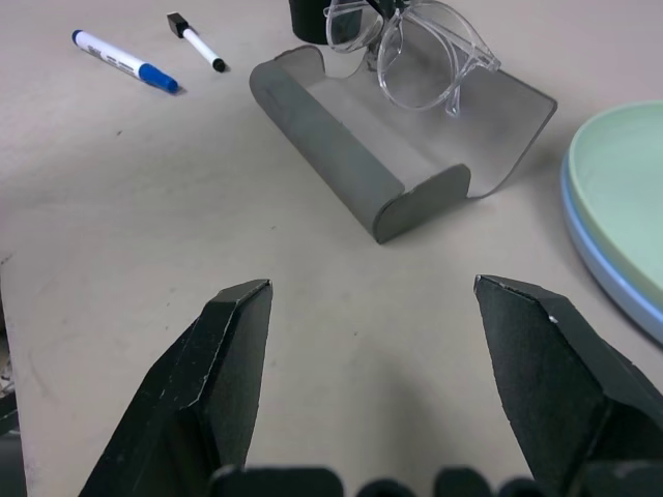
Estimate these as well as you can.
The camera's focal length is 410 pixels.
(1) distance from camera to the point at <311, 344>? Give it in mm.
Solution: 167 mm
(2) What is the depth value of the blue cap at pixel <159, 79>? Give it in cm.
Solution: 28.2 cm
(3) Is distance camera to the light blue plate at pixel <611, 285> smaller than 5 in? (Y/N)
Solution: N
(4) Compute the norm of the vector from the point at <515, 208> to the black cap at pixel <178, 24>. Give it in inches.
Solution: 11.9 in
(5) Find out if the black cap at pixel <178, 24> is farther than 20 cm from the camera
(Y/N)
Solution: Y
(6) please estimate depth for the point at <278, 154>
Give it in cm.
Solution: 24.3 cm
